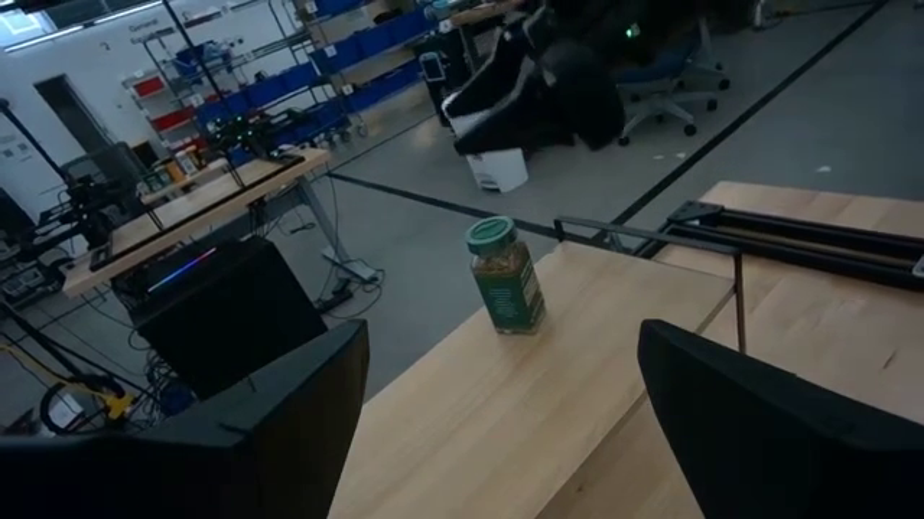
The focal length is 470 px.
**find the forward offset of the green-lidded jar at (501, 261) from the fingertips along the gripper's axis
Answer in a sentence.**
The gripper's remaining advance to be level with the green-lidded jar at (501, 261) is 28.1 centimeters.

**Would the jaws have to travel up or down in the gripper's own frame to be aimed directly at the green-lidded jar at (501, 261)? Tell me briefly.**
It's down.

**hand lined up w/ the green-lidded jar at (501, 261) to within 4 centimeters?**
No

